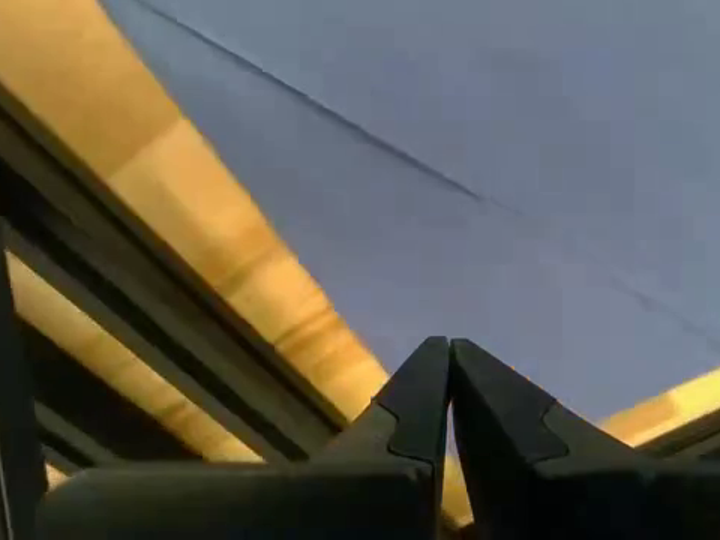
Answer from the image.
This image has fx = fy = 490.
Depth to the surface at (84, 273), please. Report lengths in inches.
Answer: Approx. 5.6 in.
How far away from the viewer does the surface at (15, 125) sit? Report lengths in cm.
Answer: Approx. 13.0 cm.
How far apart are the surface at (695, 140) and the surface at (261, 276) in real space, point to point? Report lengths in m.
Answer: Approx. 0.134 m.
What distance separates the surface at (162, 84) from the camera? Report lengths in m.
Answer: Approx. 0.130 m.
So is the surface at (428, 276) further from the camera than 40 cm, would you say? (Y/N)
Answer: N.
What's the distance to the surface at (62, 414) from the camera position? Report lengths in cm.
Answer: Approx. 17.0 cm.
